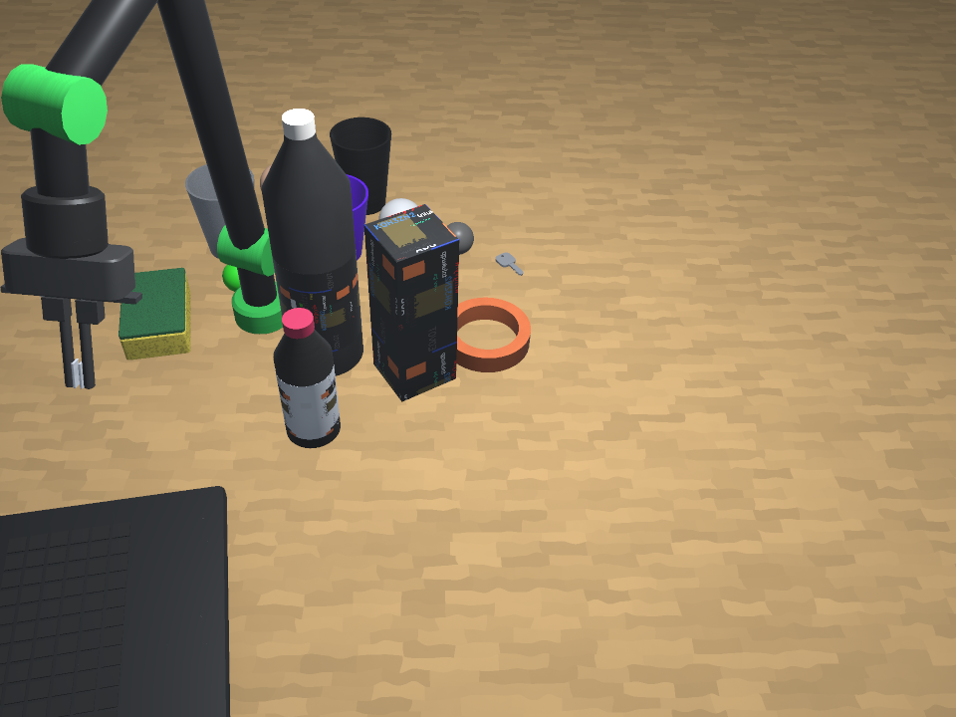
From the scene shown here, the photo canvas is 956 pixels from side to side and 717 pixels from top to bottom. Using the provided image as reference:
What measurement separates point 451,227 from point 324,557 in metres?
0.485

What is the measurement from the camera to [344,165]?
3.975ft

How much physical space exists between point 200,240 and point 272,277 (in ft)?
0.680

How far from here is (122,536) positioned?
0.884 m

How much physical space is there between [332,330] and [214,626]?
1.102 ft

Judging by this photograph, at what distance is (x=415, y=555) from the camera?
89.5cm

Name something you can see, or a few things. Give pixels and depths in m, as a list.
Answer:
- cup (364, 160): 1.198 m
- key (508, 262): 1.206 m

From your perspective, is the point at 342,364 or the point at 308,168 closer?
the point at 308,168

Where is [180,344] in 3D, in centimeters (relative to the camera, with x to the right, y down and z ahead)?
(-34.3, -1.7, 106.2)

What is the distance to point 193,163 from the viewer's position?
52.96 inches

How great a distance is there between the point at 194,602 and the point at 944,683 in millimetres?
678

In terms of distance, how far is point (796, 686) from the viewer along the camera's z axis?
2.672 feet

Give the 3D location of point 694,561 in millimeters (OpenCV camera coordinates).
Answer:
(212, 198, 901)

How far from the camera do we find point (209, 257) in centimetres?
119.8

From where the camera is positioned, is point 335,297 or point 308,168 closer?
point 308,168

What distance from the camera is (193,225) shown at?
124.4 centimetres

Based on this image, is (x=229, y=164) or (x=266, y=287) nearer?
(x=229, y=164)

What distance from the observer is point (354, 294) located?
3.286 feet
